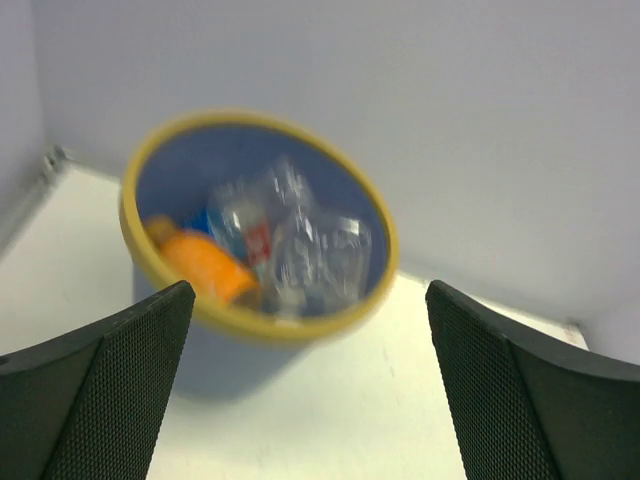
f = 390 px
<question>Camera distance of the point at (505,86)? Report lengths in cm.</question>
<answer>52.1 cm</answer>
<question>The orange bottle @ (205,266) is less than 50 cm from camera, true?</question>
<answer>yes</answer>
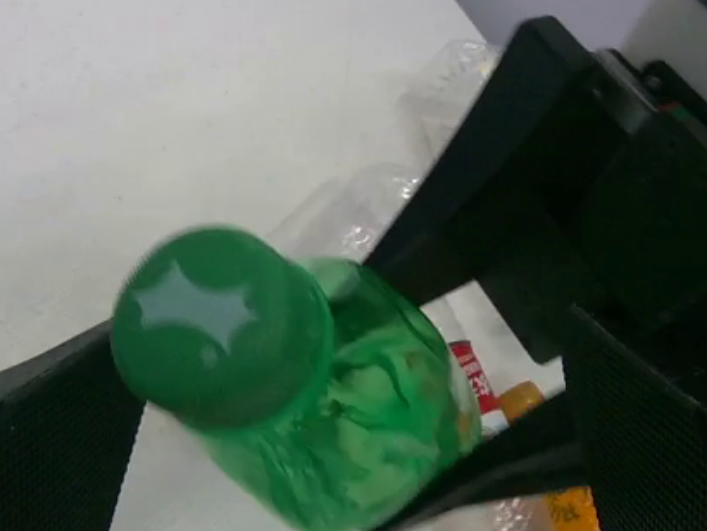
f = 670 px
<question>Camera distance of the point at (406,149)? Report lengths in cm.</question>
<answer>55.1 cm</answer>
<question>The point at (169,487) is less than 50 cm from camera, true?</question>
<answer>yes</answer>
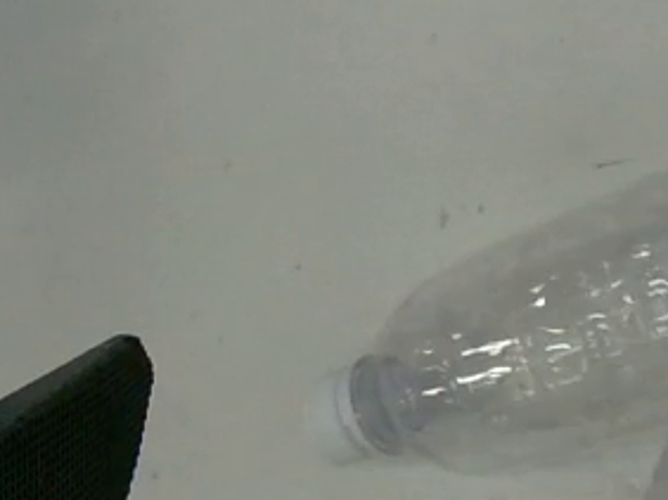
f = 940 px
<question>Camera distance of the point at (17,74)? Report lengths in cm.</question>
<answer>46.1 cm</answer>
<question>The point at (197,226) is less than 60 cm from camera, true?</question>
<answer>yes</answer>
